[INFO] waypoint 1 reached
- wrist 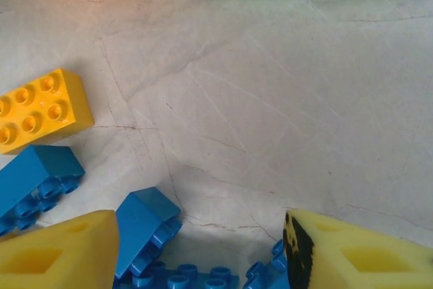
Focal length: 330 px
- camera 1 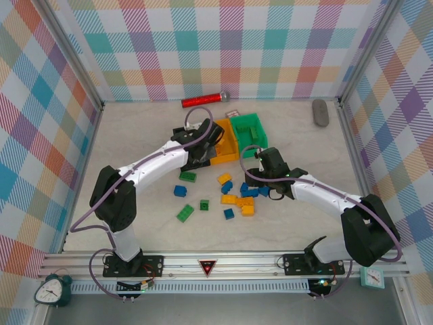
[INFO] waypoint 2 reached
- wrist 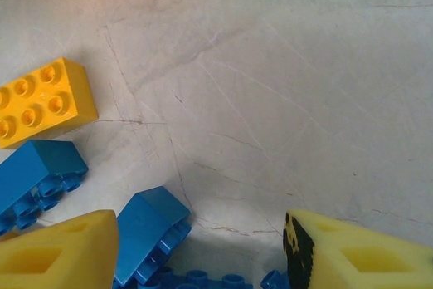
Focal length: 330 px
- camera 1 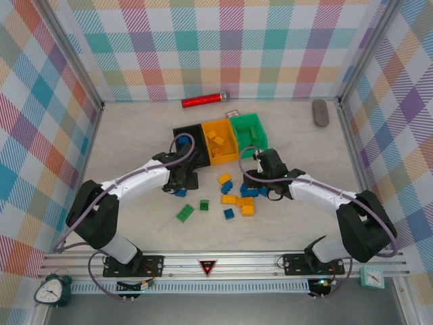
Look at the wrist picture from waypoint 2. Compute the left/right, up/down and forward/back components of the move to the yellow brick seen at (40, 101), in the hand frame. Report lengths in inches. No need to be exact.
3 inches to the left, 0 inches up, 3 inches forward
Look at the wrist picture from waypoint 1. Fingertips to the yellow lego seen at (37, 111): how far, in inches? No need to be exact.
roughly 5 inches
